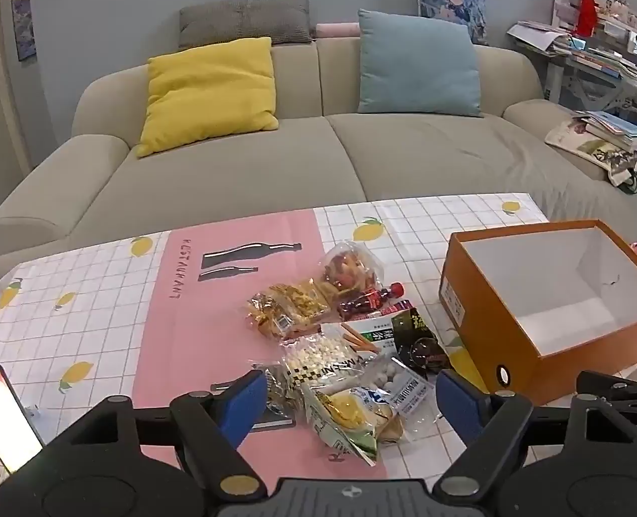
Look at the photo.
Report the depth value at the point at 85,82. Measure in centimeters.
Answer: I'd say 127.4cm.
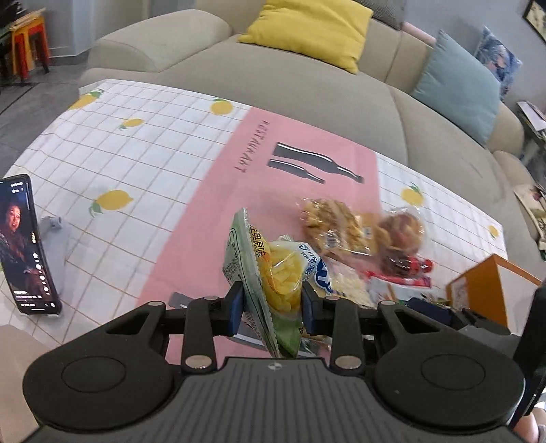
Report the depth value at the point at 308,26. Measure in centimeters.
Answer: I'd say 72.4cm.
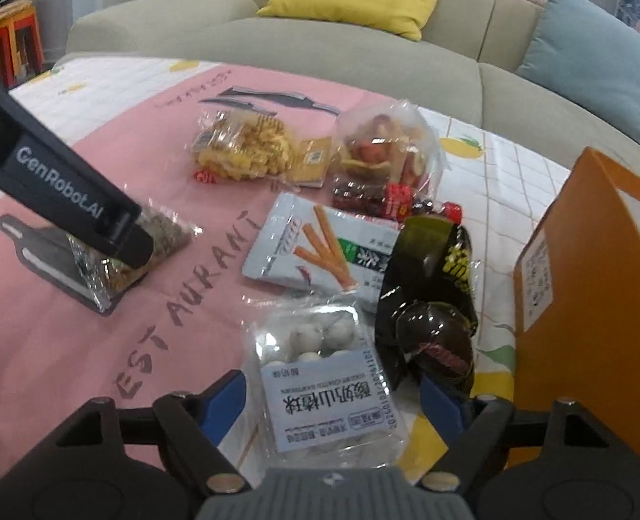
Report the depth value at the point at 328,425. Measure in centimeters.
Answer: I'd say 14.6cm.
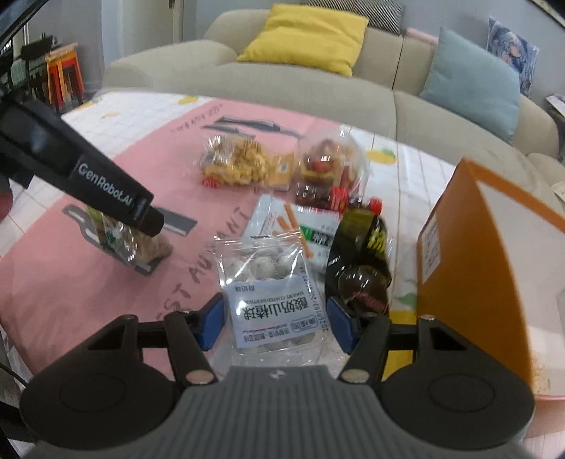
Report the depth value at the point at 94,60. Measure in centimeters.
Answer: I'd say 152.1cm.
